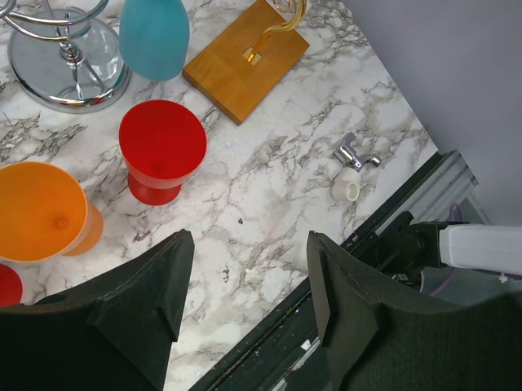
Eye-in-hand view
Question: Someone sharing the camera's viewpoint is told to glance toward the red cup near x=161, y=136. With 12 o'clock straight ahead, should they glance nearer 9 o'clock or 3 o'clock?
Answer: 9 o'clock

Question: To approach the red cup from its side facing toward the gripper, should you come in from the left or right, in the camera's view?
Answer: right

